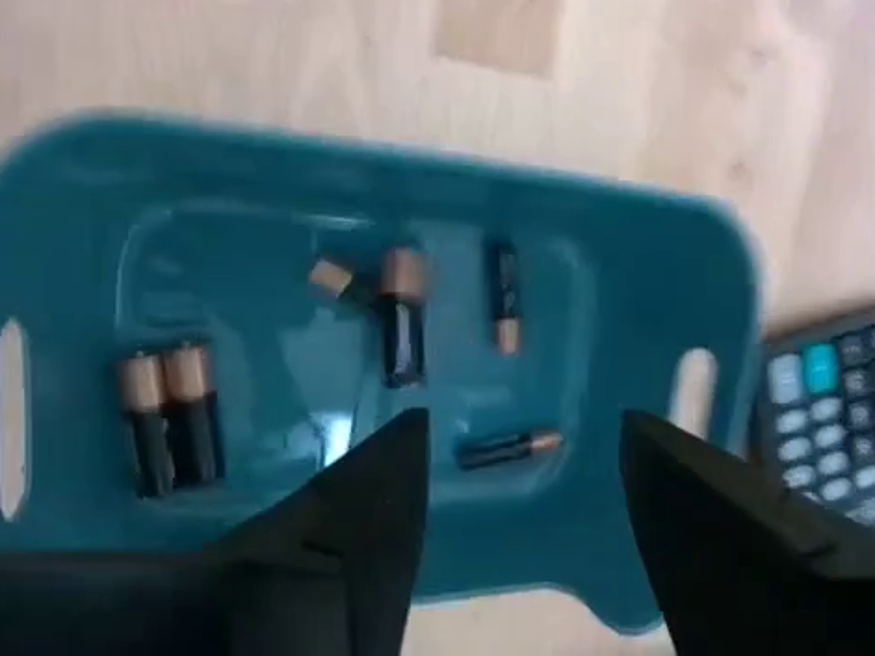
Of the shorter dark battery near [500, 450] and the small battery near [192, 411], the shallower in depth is the small battery.
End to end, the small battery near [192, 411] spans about 5 centimeters.
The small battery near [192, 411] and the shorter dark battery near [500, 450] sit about 12 centimeters from each other.
